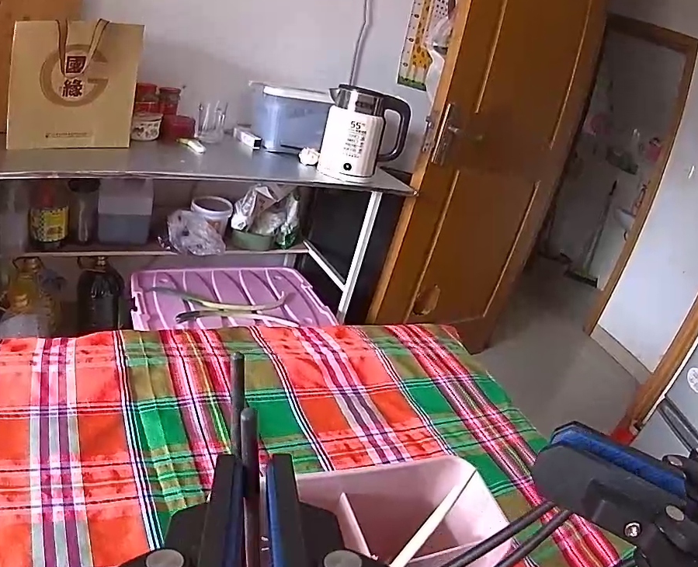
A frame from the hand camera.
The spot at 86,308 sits 53.3 in from the camera.
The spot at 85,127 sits 38.7 in from the camera.
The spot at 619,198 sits 142.1 in from the camera.
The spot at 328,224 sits 61.5 in from the camera.
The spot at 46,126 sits 36.3 in from the camera.
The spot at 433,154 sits 51.9 in from the camera.
